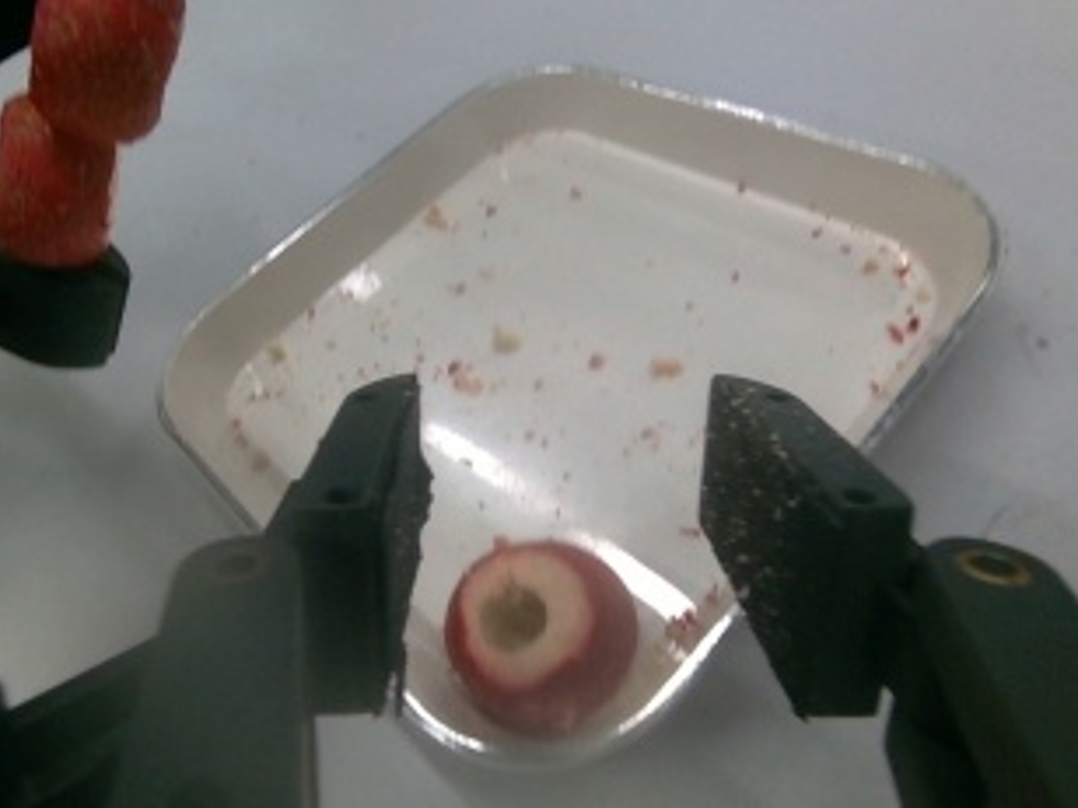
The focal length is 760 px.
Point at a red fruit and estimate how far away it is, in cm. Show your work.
Location: (540, 613)
Opposite edges: (446, 638), (635, 638)
Size in the image = 635 − 446 = 189 px
Actual size ≈ 3.1 cm
Distance = focal length × actual size / size in the image = 760 × 3.1 / 189 = 12.5 cm
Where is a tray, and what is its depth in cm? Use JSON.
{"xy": [614, 239], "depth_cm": 19.4}
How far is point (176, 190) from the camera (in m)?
0.278
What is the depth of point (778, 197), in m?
0.186
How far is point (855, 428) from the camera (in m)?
0.141
